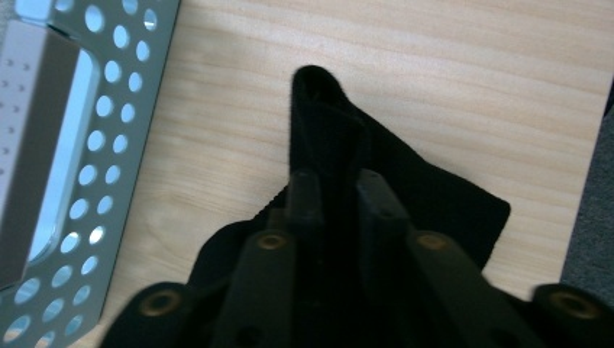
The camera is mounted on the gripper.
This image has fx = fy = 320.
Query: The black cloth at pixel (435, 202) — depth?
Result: I'd estimate 5.0 in.
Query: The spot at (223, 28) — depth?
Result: I'd estimate 6.6 in.
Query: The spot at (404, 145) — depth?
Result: I'd estimate 6.1 in.
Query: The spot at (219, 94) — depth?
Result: I'd estimate 6.6 in.
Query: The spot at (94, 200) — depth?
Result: I'd estimate 5.6 in.
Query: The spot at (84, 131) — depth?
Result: I'd estimate 4.9 in.
